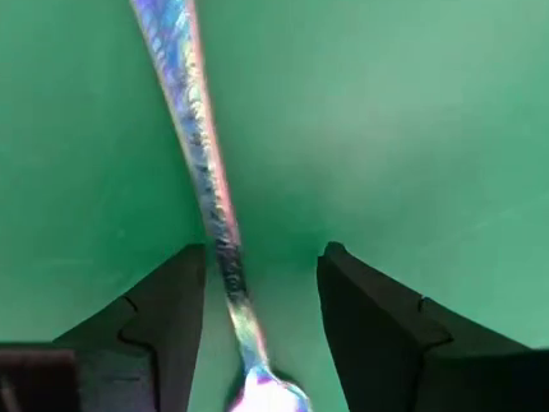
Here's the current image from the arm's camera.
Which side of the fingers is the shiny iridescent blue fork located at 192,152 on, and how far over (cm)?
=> From here, 1.8 cm to the left.
